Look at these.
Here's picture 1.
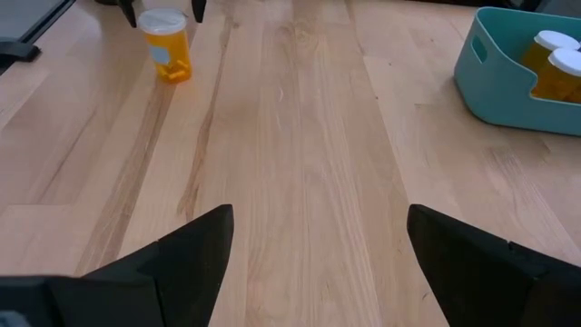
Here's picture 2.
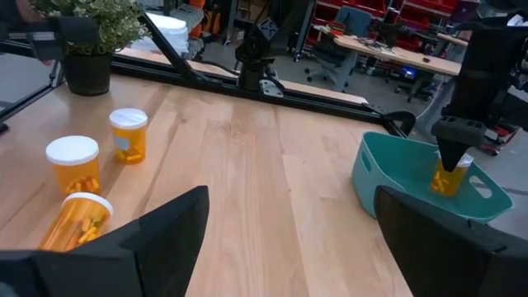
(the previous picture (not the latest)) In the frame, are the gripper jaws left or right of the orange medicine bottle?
right

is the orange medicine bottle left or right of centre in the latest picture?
left

